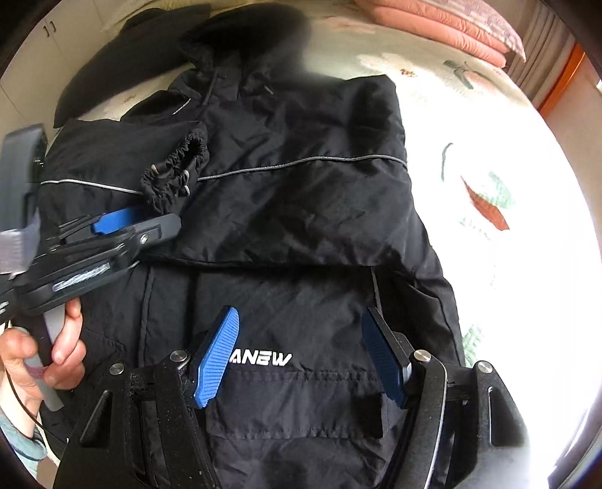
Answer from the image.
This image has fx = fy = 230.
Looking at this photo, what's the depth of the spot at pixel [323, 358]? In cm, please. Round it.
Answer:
~14 cm.
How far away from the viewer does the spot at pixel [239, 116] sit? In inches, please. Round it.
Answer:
~8 in.
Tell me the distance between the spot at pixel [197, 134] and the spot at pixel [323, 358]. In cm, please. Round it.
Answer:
~22 cm.
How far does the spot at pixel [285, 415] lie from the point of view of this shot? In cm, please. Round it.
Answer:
~13 cm.
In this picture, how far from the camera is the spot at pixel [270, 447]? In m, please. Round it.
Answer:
~0.12 m.
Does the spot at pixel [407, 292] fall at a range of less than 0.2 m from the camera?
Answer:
Yes.
